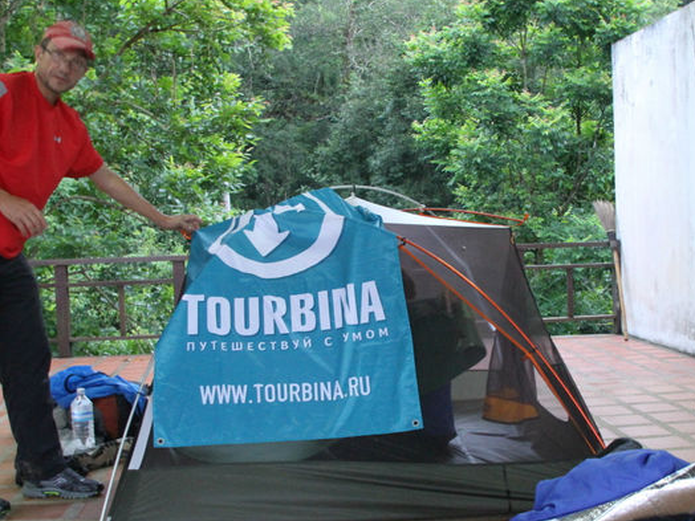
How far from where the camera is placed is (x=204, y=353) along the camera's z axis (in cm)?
316

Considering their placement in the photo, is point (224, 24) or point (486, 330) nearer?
point (486, 330)

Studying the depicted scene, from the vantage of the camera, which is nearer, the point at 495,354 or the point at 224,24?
the point at 495,354

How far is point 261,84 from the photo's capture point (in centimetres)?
2323

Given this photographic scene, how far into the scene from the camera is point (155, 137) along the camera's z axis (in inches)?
412

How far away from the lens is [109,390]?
4.21 metres

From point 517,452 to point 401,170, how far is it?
17.3m

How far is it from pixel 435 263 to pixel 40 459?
1.67m

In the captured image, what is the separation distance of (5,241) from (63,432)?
119 centimetres

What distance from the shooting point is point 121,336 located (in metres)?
7.31

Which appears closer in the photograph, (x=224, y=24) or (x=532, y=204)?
(x=224, y=24)

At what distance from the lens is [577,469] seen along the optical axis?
2.45 meters

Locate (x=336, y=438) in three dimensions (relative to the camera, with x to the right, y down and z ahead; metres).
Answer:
(-0.04, 0.60, 3.12)

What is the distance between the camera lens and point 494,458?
3212 mm

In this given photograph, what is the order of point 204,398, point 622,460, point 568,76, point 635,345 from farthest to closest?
point 568,76 > point 635,345 > point 204,398 > point 622,460

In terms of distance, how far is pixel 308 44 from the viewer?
23.7 m

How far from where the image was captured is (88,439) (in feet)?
13.1

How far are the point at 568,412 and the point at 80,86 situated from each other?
26.2 feet

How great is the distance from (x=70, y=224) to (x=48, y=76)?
7234mm

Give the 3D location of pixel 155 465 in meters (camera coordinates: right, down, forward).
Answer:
(-0.64, 0.69, 3.14)

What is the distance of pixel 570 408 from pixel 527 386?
0.18 metres

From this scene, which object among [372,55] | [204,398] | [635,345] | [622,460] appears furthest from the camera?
[372,55]

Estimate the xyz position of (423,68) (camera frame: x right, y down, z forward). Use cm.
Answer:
(119, -297, 1436)
